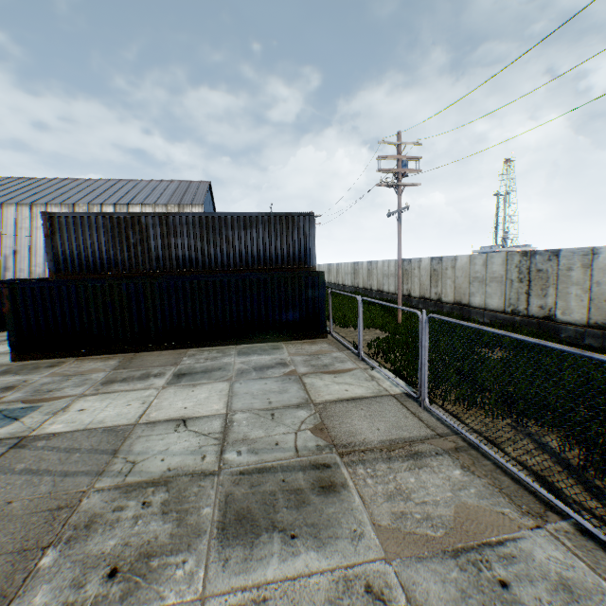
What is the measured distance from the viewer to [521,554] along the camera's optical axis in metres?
3.35

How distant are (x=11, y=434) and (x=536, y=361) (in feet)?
44.8

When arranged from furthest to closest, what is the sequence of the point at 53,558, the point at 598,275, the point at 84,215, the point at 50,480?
the point at 84,215, the point at 598,275, the point at 50,480, the point at 53,558

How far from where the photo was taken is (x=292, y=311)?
43.4 ft

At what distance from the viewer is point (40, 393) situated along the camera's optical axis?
836cm

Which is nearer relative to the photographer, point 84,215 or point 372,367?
point 372,367

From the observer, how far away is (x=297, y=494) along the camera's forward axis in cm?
434

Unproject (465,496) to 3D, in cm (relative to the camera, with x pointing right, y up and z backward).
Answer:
(225, -268, -420)

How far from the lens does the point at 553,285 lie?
1231cm

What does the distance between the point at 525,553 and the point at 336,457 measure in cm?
260

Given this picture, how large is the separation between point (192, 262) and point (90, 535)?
40.1ft

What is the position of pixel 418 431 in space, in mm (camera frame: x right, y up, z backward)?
(2229, -2486, -5871)

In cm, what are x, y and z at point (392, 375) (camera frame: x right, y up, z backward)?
(261, -212, -885)

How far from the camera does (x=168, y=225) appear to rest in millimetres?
14297

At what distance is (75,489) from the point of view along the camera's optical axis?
15.1ft

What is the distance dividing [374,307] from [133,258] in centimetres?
1565

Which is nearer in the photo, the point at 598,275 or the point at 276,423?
the point at 276,423

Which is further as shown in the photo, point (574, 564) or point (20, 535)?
point (20, 535)

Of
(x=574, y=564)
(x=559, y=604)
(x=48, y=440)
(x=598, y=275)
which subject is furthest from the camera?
(x=598, y=275)

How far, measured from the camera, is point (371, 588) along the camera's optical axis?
10.0 ft

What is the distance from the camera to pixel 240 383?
8578 millimetres

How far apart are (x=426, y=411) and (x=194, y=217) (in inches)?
506

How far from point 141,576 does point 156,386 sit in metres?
5.87
